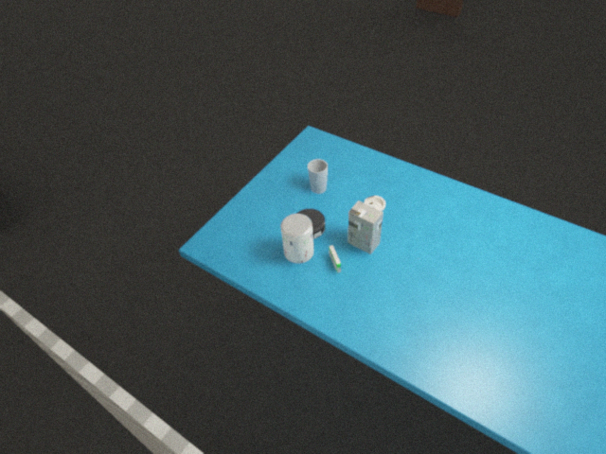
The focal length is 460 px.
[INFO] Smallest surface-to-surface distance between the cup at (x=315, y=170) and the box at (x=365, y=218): 6.5 inches
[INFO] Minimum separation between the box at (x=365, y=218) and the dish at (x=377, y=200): 2.8 inches
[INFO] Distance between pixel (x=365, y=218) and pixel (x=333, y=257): 5.0 inches
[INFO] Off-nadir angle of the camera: 41°
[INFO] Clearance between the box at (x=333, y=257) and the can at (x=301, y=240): 1.6 inches
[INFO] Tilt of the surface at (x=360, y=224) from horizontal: 90°
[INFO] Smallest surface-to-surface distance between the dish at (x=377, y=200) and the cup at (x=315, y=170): 4.7 inches
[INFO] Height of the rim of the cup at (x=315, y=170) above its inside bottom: 3.1 inches
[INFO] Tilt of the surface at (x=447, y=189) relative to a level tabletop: 0°
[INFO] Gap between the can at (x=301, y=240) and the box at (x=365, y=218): 3.6 inches
